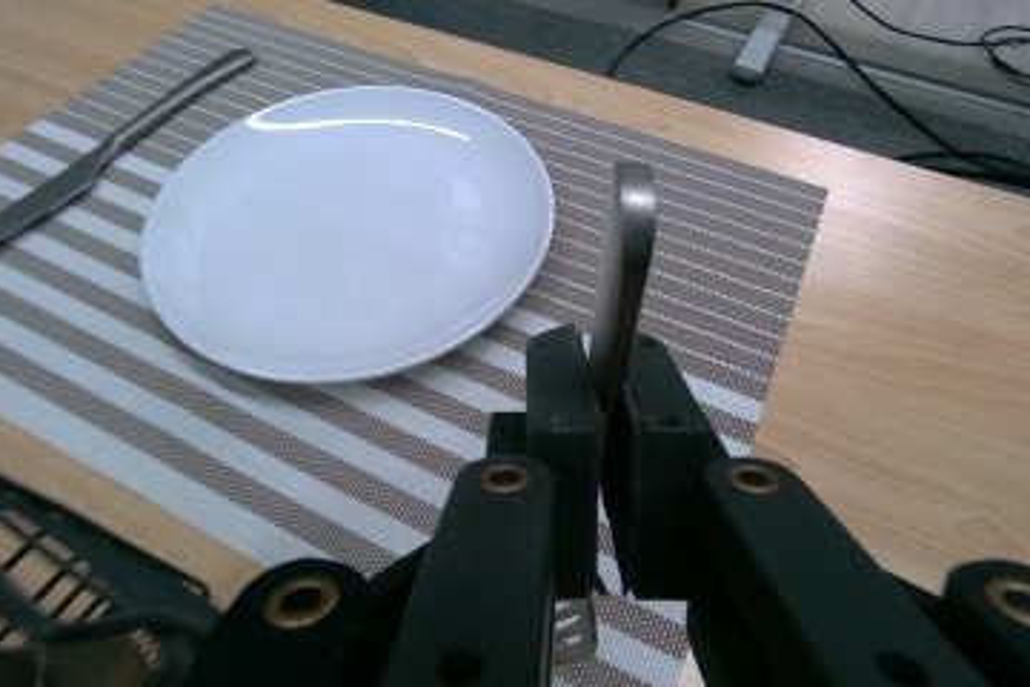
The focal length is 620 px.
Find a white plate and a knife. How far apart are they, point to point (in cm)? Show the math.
White plate: pixel (347, 239), depth: about 31.8 cm
Knife: pixel (75, 178), depth: about 34.2 cm
Difference in the image plane: about 16.3 cm
Depth difference = 34.2 - 31.8 = 2.4 cm
Distance = sqrt(difference in the image plane^2 + depth difference^2) = sqrt(16.3^2 + 2.4^2) = 16.5 cm
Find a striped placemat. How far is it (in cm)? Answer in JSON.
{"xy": [307, 470], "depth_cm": 25.3}
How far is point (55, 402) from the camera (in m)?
0.270
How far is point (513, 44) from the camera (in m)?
1.539
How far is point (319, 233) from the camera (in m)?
0.320
